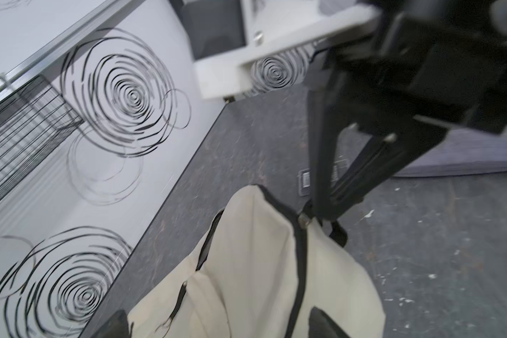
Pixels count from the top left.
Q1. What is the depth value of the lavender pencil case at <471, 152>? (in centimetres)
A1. 30.2 cm

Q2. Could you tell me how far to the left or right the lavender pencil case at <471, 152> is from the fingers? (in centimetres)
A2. Right 32.0 cm

